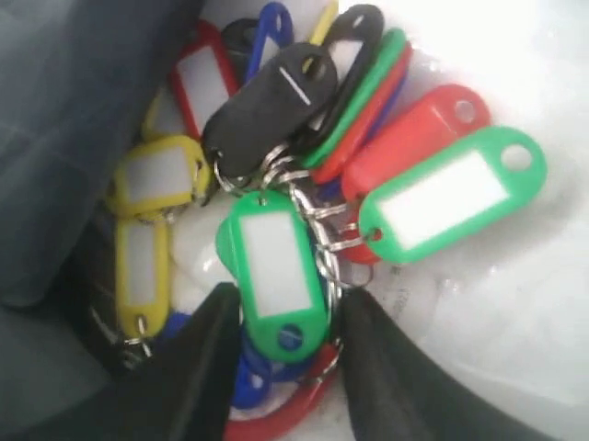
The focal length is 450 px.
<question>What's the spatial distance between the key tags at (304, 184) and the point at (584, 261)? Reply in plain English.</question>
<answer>The point at (584, 261) lies at a distance from the key tags at (304, 184) of about 7.5 centimeters.</answer>
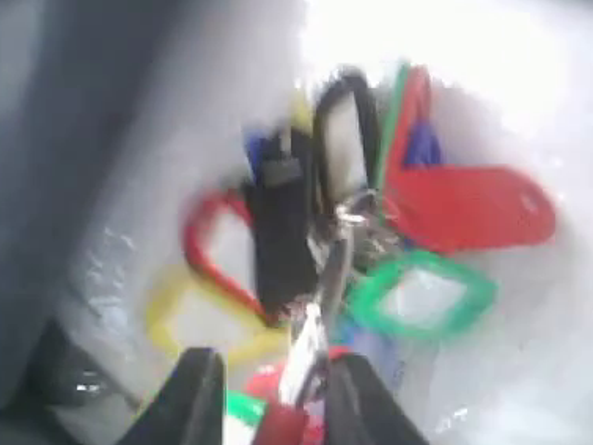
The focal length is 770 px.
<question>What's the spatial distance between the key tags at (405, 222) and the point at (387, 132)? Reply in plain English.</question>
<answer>The point at (387, 132) lies at a distance from the key tags at (405, 222) of about 2.5 centimeters.</answer>
